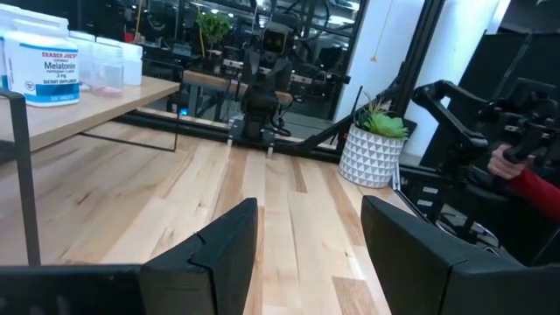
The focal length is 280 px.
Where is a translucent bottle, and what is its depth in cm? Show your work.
Location: (108, 53)
Endpoints: (107, 45), (107, 95)
Size in the image = 95 - 45 = 50 px
True size ≈ 6.2 cm
Depth = focal length · true size / size in the image = 280 · 6.2 / 50 = 34.7 cm
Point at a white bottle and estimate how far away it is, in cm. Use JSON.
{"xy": [41, 53], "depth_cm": 25.4}
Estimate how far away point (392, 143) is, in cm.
63.6
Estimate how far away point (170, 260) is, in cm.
6.1
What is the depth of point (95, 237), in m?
0.331
